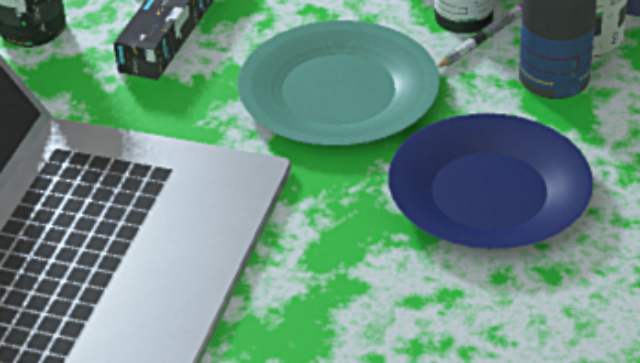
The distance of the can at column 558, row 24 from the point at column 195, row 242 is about 1.2 feet.
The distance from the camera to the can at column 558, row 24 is 4.7 feet.
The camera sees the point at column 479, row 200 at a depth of 4.6 feet.
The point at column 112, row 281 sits 4.4 feet from the camera.
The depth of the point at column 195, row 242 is 4.5 feet.
